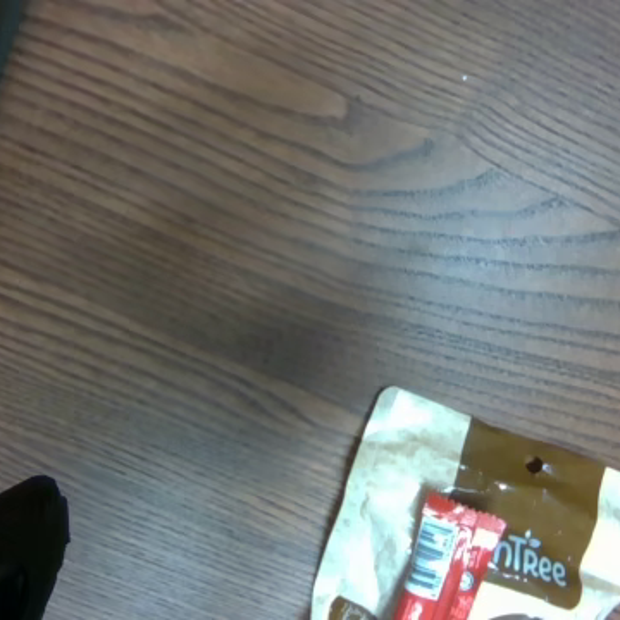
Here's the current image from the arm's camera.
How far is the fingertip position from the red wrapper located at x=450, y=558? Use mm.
155 millimeters.

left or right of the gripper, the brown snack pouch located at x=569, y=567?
Right.

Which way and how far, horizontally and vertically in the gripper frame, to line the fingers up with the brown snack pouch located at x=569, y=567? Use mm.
97 millimeters to the right; 139 millimeters down.

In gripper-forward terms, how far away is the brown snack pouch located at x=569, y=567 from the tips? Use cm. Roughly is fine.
10 centimeters.

